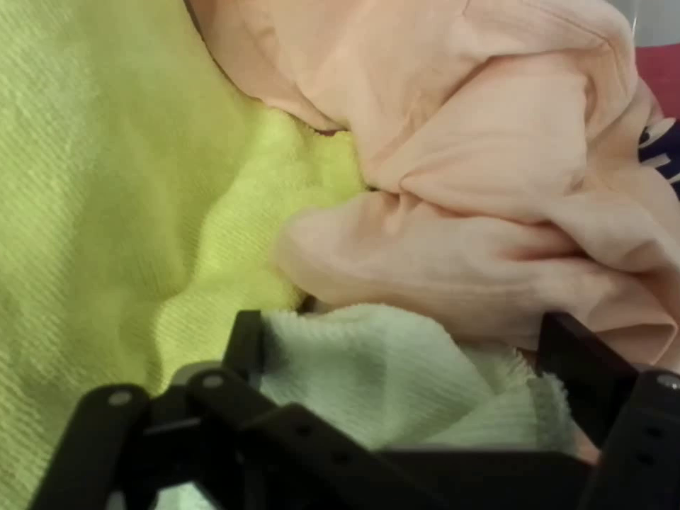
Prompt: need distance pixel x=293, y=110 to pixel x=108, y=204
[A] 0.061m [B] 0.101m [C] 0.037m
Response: B

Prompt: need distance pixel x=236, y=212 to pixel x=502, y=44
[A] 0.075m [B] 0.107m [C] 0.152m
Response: B

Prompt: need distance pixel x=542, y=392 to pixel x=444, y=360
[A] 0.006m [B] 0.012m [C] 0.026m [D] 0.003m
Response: C

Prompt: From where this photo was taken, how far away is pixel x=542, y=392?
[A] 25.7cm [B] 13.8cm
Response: B

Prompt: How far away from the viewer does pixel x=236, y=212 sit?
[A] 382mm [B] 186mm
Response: B

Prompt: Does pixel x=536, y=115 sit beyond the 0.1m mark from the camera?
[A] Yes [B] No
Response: A

